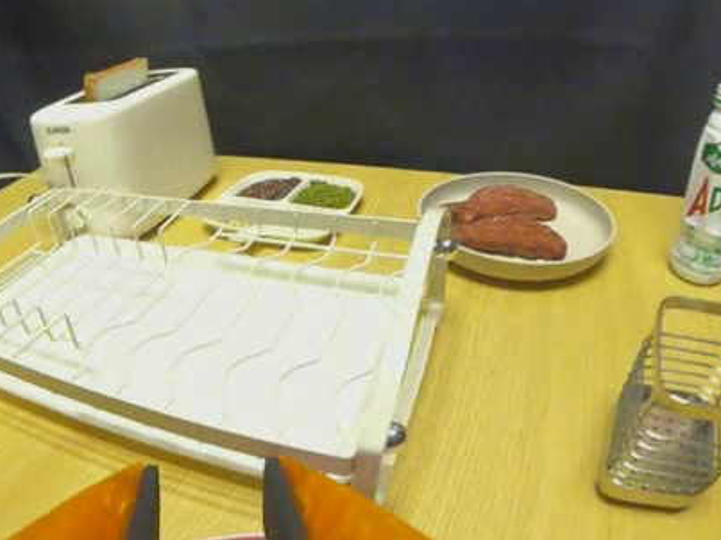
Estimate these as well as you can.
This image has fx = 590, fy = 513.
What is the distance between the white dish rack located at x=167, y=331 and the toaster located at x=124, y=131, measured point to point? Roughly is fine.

around 25 centimetres

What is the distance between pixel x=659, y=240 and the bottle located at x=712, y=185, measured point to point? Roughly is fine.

around 14 centimetres

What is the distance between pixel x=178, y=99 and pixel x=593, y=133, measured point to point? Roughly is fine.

around 51 centimetres

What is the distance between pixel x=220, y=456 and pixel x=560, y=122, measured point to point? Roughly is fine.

around 60 centimetres

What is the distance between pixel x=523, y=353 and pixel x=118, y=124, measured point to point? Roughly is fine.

around 43 centimetres

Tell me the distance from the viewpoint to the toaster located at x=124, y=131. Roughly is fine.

around 53 centimetres

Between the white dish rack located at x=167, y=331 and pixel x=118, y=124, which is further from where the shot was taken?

pixel x=118, y=124

